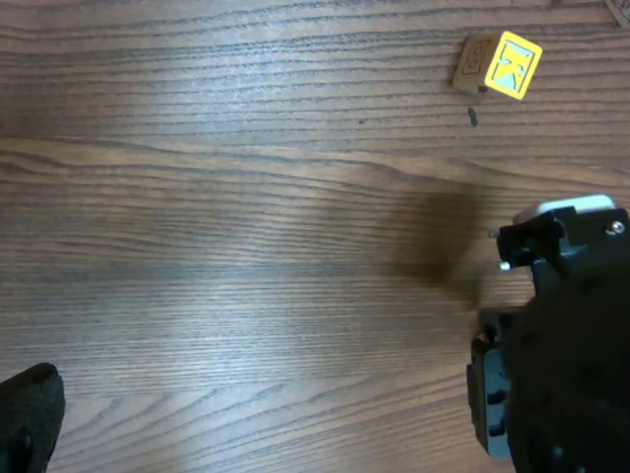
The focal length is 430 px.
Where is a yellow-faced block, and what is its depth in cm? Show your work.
Location: (500, 58)
Opposite edges: (463, 53), (532, 77)
Apparent size = √((532 − 463)² + (77 − 53)²) = 73 px
Real size ≈ 4.1 cm
Depth = focal length × real size / apparent size = 430 × 4.1 / 73 = 24.2 cm
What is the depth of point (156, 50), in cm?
21.8
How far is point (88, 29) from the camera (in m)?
0.207
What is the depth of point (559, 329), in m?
0.136
